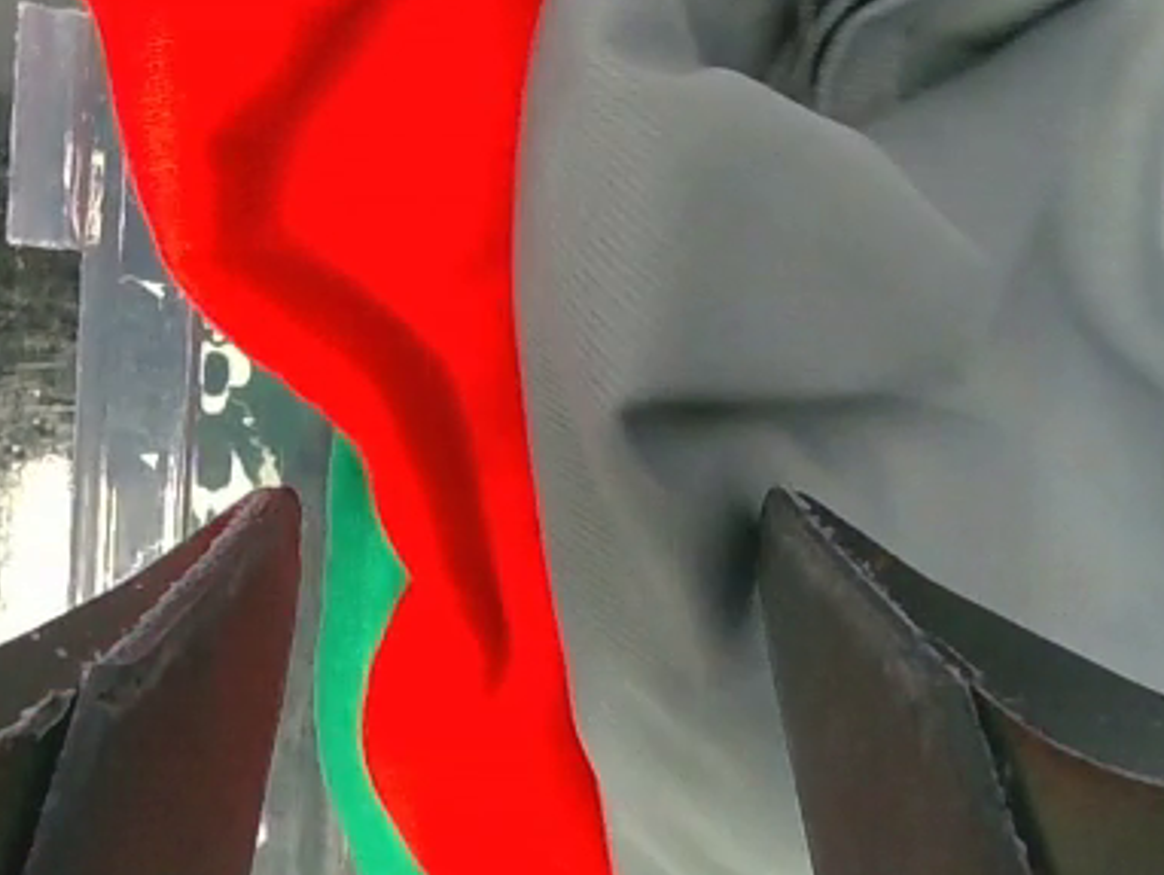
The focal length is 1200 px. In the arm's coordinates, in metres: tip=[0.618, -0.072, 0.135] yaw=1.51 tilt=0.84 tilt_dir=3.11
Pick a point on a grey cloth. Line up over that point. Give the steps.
Grey cloth: at (970, 150)
Spot straight below the gripper: (526, 509)
Offset right in the image ≈ 0.063 m
Offset up in the image ≈ 0.048 m
Image right, in the arm's axes = (cos(yaw), sin(yaw)) = (cos(1.51), sin(1.51)) = (0.061, 0.998)
Image up, in the arm's axes = (-sin(yaw), cos(yaw)) = (-0.998, 0.061)
Move = offset right * image right + offset up * image up = 0.063 * (0.061, 0.998) + 0.048 * (-0.998, 0.061) = (-0.044, 0.066) m
Goal = tip + move = (0.618, -0.072) + (-0.044, 0.066) = (0.574, -0.006) m
Length of the move = sqrt((-0.044)^2 + 0.066^2) = 0.079 m
Lined up before the move (within 0.02 m)? 0.079 >= 0.02, so no
